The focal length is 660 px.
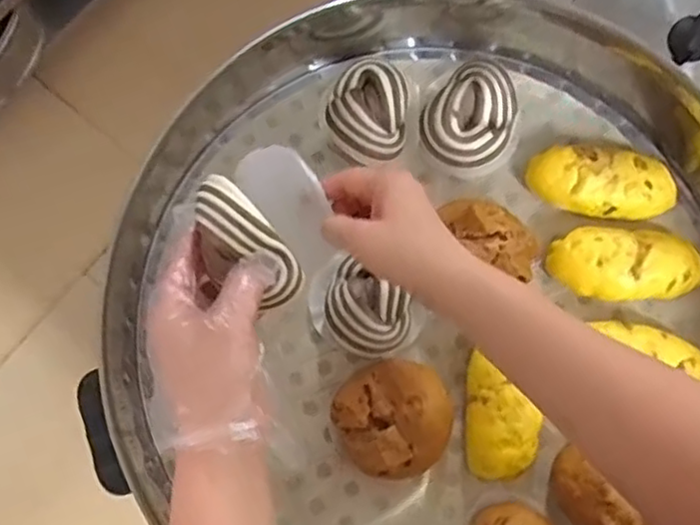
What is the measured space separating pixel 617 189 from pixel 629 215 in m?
0.030

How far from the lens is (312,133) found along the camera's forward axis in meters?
0.586

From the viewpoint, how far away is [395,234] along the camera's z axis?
16.13 inches

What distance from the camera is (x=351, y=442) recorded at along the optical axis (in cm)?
50.7

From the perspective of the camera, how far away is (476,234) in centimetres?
51.7

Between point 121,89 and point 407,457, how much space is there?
1230 mm

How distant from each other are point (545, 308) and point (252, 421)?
6.98 inches

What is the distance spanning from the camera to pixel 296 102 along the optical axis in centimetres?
59.7

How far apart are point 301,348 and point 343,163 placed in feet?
0.542

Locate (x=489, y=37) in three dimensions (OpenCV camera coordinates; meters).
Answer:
(0.131, -0.210, 0.619)

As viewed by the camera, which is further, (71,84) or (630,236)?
(71,84)

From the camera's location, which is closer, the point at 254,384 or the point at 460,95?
the point at 254,384

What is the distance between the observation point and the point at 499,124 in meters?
0.552

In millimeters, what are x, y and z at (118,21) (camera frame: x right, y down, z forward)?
(-487, -507, 1392)

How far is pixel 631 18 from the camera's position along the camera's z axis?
3.402ft

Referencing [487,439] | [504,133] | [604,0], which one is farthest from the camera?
[604,0]

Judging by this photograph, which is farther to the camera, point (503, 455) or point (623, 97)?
point (623, 97)

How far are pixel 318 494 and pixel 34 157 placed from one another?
1.168 metres

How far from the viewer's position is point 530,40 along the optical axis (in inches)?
23.97

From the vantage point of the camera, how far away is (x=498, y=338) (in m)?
0.397

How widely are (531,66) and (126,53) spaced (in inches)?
42.96

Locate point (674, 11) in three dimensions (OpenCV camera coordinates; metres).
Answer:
(0.492, -0.380, 1.003)

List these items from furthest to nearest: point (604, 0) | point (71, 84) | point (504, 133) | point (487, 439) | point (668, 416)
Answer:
1. point (71, 84)
2. point (604, 0)
3. point (504, 133)
4. point (487, 439)
5. point (668, 416)
